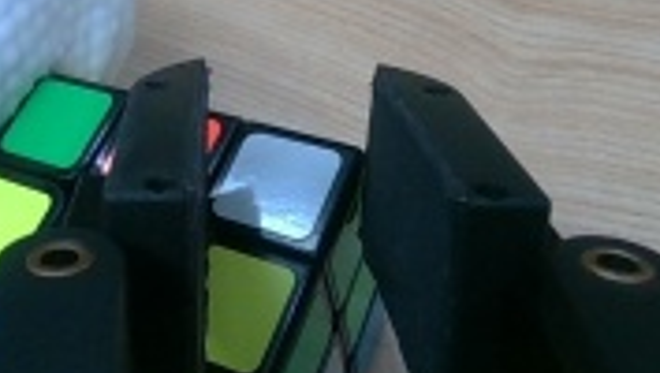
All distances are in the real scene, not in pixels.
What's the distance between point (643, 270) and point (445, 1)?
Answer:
13.5 cm
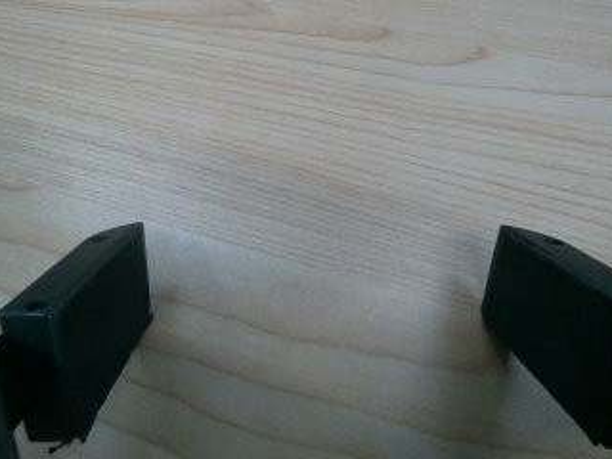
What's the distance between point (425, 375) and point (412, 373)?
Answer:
0.3 cm
